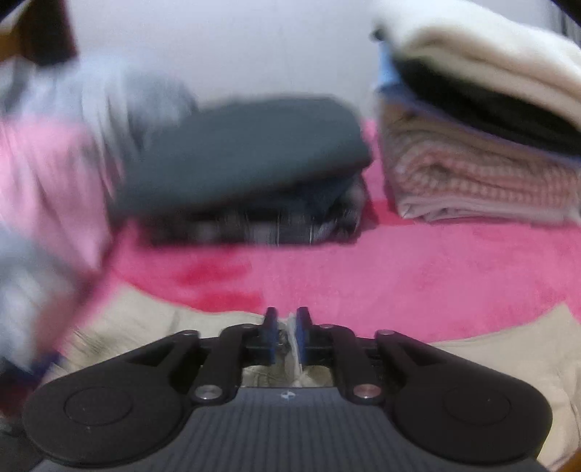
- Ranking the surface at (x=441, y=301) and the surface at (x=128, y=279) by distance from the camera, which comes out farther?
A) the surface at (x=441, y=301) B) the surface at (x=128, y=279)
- B
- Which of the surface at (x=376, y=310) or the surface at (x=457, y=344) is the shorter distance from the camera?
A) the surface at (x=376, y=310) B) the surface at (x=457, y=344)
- B
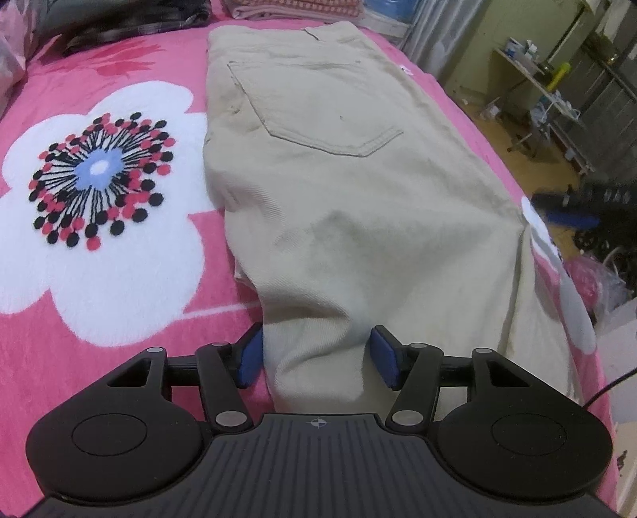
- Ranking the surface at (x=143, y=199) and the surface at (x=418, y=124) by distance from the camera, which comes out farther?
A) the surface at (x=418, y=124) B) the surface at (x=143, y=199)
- A
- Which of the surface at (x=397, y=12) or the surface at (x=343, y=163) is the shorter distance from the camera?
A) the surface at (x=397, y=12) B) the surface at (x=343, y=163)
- B
